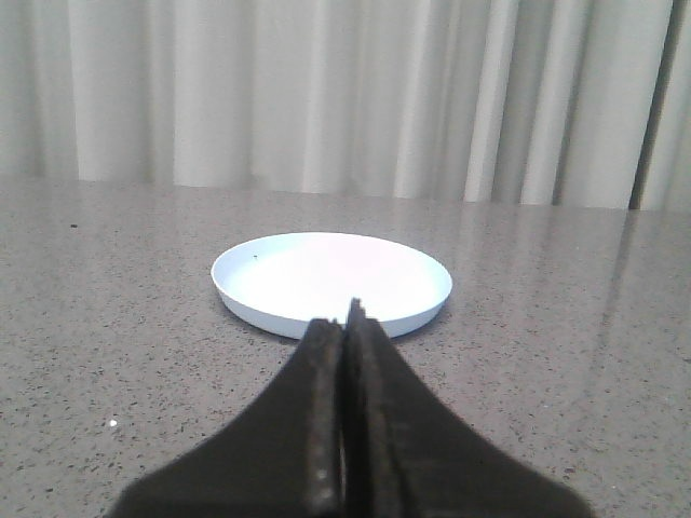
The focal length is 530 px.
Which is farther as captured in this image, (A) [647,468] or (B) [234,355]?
(B) [234,355]

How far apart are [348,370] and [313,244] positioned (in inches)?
15.04

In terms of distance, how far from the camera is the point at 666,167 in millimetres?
774

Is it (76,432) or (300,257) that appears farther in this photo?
(300,257)

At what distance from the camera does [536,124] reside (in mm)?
749

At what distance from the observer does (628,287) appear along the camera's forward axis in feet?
1.540

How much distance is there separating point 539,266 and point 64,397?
41.0 centimetres

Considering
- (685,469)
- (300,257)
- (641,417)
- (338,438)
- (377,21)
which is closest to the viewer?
(338,438)

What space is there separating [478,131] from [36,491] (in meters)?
0.661

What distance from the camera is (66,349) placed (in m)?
0.316

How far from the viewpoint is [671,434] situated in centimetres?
27.4

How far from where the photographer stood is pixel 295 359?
0.099 meters

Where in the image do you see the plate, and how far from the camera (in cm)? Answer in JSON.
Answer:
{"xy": [330, 280], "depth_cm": 44.6}

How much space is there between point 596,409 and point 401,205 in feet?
1.492

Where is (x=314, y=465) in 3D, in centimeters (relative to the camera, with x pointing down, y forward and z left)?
(2.8, 6.4, 0.4)

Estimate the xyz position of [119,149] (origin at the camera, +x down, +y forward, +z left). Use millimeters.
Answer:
(-119, 742, 316)

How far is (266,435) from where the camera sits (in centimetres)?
7.2

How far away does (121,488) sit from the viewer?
0.712ft
